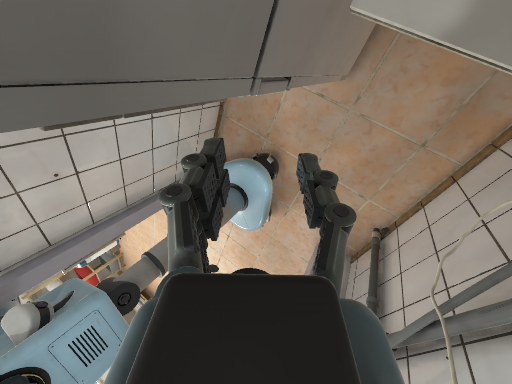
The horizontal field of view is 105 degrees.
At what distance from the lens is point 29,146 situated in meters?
0.587

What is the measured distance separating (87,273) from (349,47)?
4.879 meters

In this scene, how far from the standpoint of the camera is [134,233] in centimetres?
314.5

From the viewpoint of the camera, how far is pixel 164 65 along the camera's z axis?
0.463 feet

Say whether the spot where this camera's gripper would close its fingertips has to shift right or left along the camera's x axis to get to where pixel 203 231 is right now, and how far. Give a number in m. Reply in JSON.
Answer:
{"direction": "left", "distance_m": 0.035}

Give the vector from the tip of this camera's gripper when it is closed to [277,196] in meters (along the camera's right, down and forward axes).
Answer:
(0.148, 0.048, 1.248)

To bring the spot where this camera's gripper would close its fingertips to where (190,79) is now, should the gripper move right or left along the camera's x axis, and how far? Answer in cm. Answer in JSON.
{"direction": "left", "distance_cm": 6.0}

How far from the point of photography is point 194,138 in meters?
1.222

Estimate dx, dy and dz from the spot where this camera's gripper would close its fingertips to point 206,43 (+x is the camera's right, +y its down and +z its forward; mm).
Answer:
(-45, -105, 16)

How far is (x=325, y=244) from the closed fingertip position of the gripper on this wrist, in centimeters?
7.6

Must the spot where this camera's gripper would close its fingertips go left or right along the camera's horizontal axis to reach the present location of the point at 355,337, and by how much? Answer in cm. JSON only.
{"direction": "right", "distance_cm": 1.9}

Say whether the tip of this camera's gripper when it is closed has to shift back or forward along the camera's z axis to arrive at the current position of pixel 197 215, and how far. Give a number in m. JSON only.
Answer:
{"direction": "back", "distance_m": 0.041}

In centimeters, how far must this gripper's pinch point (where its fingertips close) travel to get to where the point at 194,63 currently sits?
10.6

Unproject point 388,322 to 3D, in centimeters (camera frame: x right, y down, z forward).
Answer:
(46.7, 46.0, 69.4)

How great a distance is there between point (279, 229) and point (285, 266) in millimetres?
392

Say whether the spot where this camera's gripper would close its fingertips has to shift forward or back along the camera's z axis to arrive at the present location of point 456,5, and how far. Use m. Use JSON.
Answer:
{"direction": "forward", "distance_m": 0.112}

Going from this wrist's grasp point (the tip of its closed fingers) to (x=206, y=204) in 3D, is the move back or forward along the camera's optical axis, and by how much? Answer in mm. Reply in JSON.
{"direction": "back", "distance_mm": 42}

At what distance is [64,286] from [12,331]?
19.0 cm

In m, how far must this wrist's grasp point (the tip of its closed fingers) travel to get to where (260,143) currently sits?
1.161

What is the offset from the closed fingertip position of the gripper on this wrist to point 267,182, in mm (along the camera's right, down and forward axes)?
(59, -36, 941)
